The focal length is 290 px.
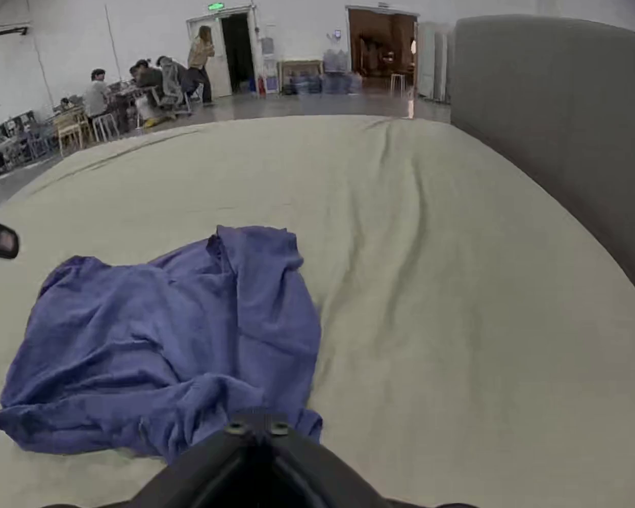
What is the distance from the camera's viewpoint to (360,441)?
0.205 meters

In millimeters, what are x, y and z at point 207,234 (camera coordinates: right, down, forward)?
(-172, -33, 436)

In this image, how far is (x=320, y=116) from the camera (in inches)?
45.11

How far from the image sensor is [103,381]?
20.5 cm

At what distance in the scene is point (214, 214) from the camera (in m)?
0.484

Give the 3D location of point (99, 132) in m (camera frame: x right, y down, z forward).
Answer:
(-3.620, -2.269, 3.769)

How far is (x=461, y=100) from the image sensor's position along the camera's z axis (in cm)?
105.7

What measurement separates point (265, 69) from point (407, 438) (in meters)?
7.150

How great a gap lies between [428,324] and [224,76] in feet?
24.315

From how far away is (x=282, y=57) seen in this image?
5.684m

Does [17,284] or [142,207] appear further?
[142,207]

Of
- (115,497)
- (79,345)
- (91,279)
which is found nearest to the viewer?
(115,497)

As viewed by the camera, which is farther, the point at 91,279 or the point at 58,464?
the point at 91,279

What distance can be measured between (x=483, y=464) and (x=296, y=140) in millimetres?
872

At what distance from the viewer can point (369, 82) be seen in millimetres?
6989

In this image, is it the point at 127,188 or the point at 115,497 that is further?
the point at 127,188

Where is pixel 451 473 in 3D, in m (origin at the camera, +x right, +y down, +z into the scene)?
(0.123, 0.173, 0.180)

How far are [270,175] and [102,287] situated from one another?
423mm

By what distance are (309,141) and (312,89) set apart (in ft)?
18.847

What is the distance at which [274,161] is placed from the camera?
69.4 cm

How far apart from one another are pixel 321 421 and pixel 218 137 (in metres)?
0.972

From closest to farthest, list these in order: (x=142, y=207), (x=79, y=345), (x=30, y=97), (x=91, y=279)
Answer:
(x=79, y=345) → (x=91, y=279) → (x=142, y=207) → (x=30, y=97)

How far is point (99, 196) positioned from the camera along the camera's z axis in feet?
1.958
